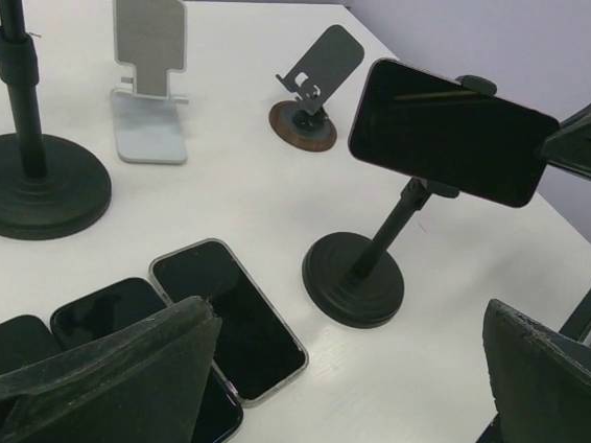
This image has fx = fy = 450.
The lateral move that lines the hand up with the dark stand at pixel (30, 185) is 27.1 cm left.
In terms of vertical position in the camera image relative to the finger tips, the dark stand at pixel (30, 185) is further up.
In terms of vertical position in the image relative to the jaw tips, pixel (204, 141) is further up.
